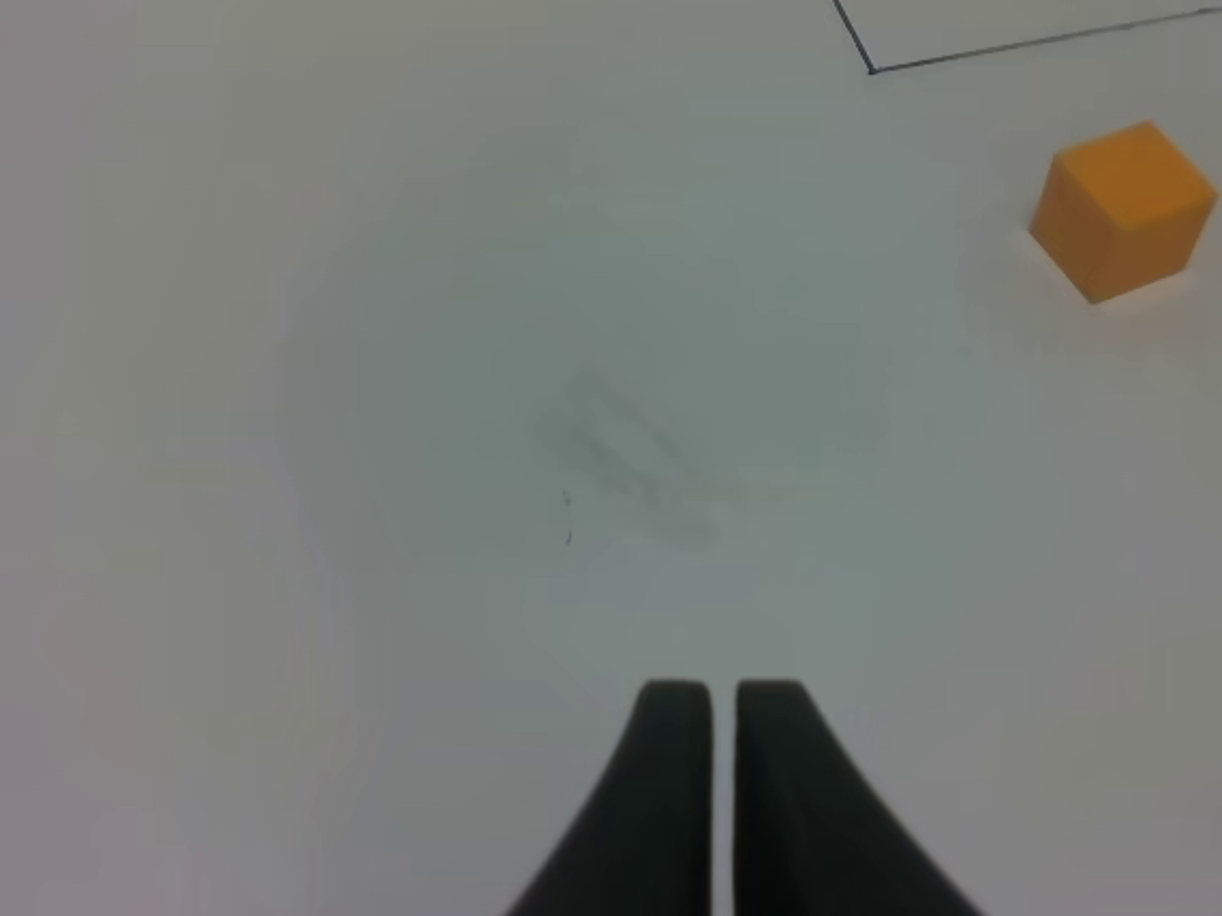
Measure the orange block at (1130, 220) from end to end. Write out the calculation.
Physical span ≈ 5.4 cm
Endpoints: (1069, 150), (1176, 273)
Apparent span = sqrt((1176 - 1069)^2 + (273 - 150)^2) = 163 px
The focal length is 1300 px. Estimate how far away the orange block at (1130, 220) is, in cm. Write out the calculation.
Depth = focal length * physical span / apparent span = 1300 * 5.4 / 163 = 43.1 cm
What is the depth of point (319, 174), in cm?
45.7
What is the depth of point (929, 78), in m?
0.481
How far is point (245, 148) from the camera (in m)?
0.465
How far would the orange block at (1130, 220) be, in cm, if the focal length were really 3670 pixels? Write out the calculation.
Depth = focal length * physical span / apparent span = 3670 * 5.4 / 163 = 121.6 cm
